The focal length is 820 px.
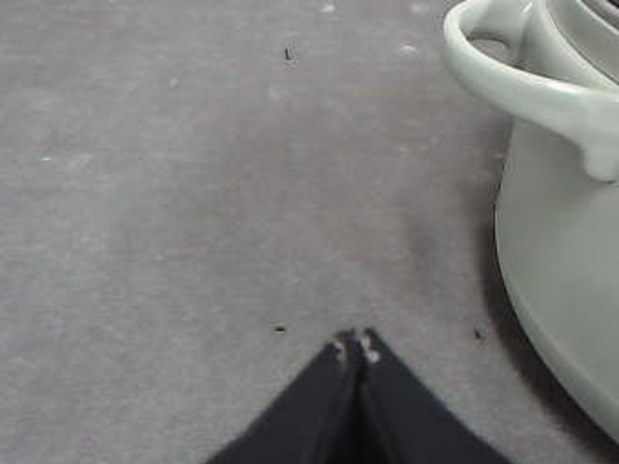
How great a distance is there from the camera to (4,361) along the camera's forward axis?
11.73 inches

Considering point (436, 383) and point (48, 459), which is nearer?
point (48, 459)

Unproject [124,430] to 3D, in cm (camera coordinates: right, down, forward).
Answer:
(-5.9, 6.3, 27.3)

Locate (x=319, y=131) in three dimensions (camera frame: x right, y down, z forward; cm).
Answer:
(0.5, -5.2, 43.0)

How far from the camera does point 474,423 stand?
0.903ft

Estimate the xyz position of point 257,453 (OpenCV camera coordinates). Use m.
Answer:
(-0.006, 0.024, 0.092)

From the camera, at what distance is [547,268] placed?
0.832 ft

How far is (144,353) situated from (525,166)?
0.15m

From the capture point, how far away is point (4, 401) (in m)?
0.28

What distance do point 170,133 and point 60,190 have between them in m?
0.07

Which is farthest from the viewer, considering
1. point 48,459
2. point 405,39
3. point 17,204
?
point 405,39

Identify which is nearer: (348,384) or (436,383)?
(348,384)

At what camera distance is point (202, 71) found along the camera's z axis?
0.49 metres

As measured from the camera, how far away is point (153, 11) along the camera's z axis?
1.846 feet

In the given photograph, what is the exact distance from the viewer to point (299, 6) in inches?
22.68

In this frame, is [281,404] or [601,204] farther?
[601,204]

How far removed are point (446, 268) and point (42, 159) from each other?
0.665 ft

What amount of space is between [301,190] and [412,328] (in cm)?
10.3

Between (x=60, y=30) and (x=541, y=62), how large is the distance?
384 millimetres

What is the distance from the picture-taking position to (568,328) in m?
0.25

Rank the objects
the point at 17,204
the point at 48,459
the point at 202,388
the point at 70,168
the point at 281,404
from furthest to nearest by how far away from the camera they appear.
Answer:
the point at 70,168 > the point at 17,204 > the point at 202,388 > the point at 48,459 > the point at 281,404

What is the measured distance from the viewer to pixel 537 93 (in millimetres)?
203

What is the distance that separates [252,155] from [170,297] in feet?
0.36
